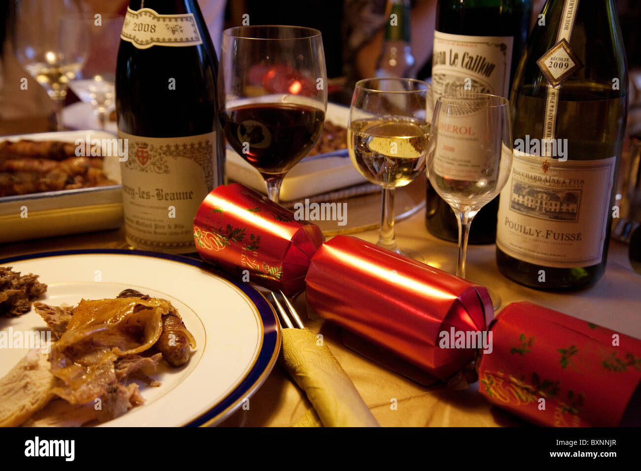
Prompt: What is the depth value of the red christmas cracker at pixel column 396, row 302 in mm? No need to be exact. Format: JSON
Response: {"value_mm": 556}

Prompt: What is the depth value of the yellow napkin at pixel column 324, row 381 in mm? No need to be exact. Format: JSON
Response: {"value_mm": 526}

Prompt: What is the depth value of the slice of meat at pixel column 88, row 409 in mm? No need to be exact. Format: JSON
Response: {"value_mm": 511}

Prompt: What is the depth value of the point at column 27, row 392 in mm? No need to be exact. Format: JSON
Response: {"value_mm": 514}

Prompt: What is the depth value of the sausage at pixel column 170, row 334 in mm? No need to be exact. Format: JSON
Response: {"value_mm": 555}

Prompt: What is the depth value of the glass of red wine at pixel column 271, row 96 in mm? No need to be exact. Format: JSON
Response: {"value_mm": 680}

